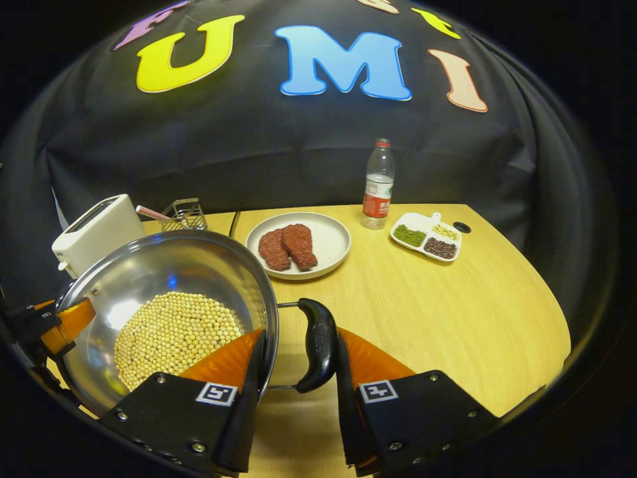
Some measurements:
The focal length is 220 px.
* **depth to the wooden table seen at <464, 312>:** 28 cm.
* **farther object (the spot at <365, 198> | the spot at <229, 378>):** The spot at <365, 198>.
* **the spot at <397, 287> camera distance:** 34 cm.
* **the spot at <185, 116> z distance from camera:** 38 cm.
